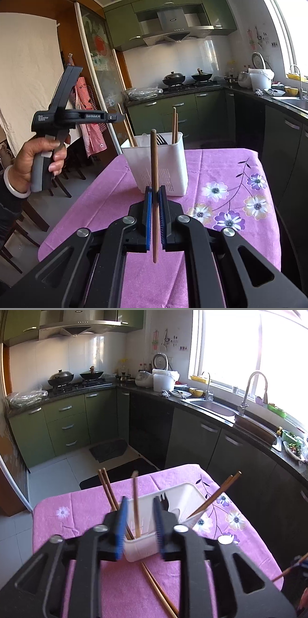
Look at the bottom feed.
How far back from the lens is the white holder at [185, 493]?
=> 25.1 centimeters
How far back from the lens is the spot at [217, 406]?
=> 113.5 centimeters
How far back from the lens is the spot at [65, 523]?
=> 30.2 centimeters
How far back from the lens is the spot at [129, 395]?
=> 137.5 centimeters
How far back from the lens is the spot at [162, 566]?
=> 26.0 centimeters
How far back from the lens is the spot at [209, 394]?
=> 119.2 centimeters
